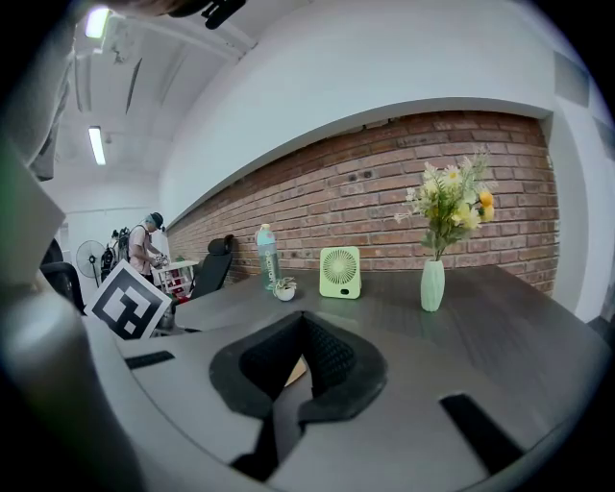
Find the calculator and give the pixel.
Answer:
[293, 372]

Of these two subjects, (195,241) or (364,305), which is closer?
(364,305)

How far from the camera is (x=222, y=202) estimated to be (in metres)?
1.217

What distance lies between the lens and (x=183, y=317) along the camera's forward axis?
376mm

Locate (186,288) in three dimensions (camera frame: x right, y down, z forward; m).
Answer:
(-1.573, 0.600, 1.545)

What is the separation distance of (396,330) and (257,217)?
39.05 inches

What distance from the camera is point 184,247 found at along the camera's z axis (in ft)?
6.781

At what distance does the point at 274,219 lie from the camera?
91.6 cm

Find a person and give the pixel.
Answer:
(147,243)

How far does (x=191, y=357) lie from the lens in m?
0.216

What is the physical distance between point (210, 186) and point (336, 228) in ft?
3.615

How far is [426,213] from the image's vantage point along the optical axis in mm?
241

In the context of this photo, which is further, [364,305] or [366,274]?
[366,274]

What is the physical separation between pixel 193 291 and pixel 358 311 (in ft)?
4.392

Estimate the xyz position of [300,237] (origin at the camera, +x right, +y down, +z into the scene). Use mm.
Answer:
(-38, -30, 833)

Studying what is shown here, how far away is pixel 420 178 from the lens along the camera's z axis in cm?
49.3

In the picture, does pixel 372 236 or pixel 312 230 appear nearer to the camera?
pixel 372 236

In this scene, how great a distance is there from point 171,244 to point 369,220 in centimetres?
400.8

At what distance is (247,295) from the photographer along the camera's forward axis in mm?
554
